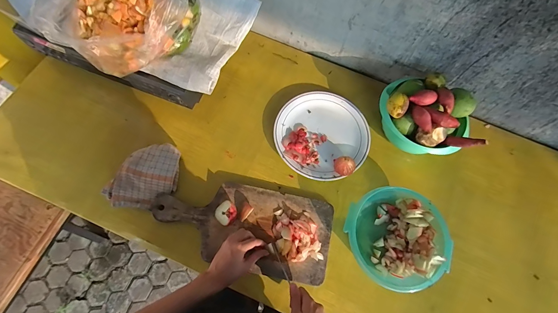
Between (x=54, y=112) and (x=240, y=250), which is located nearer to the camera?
(x=240, y=250)

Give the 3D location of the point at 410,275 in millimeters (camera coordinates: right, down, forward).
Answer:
(261, 237, 542)

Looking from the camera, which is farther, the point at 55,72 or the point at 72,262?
the point at 72,262

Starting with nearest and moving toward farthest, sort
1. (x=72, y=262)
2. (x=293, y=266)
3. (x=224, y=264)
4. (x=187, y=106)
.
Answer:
1. (x=224, y=264)
2. (x=293, y=266)
3. (x=187, y=106)
4. (x=72, y=262)

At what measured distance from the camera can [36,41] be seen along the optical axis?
61.3 cm

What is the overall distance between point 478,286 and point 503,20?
51.7 centimetres

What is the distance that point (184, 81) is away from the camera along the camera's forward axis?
57.5 cm

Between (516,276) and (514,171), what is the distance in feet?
0.781

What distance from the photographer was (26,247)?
0.779 metres

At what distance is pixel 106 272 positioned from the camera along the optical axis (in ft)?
4.008

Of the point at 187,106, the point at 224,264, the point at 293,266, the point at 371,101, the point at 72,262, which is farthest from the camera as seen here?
the point at 72,262

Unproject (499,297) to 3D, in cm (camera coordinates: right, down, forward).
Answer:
(45.1, 28.9, 55.8)

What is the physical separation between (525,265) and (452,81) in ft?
1.420

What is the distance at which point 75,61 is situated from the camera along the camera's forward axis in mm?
628

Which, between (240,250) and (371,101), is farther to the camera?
(371,101)

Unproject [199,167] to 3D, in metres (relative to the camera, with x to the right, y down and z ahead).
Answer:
(-0.180, 0.025, 0.620)

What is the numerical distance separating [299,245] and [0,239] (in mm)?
874

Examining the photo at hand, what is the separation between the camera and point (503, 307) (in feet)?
1.820

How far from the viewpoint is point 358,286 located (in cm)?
55.9

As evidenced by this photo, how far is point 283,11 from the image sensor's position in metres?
0.653

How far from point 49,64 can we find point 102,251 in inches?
35.15

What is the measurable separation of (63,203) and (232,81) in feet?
1.540

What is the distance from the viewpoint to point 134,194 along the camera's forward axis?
1.864 feet
